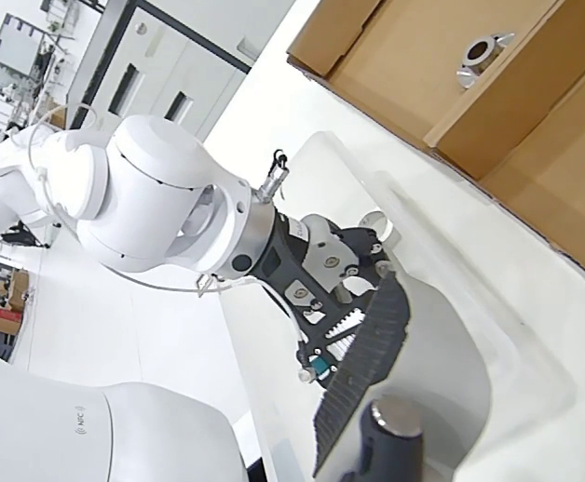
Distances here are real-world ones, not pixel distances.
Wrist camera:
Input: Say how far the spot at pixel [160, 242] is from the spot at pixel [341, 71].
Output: 43.7 cm.
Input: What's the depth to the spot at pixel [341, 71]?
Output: 65.7 cm.
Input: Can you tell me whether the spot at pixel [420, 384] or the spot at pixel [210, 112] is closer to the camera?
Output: The spot at pixel [420, 384].
